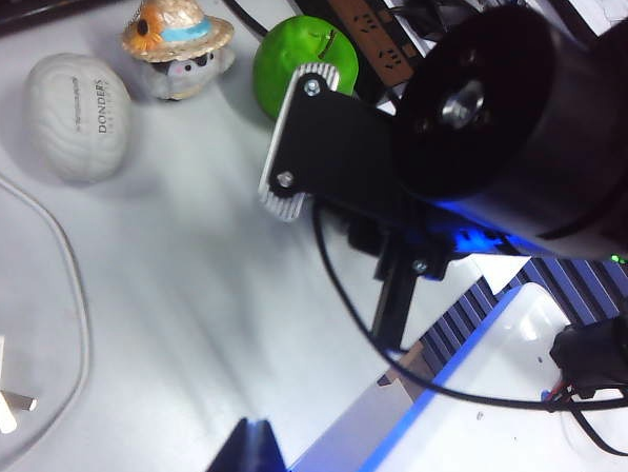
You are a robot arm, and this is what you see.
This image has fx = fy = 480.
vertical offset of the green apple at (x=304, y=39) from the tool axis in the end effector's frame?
Up 3.5 cm.
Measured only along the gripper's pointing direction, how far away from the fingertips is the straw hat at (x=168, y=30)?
26.5 cm.
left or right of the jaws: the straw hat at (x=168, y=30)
Left.
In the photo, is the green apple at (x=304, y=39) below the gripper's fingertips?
No.
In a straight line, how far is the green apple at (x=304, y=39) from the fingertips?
31.4 cm.
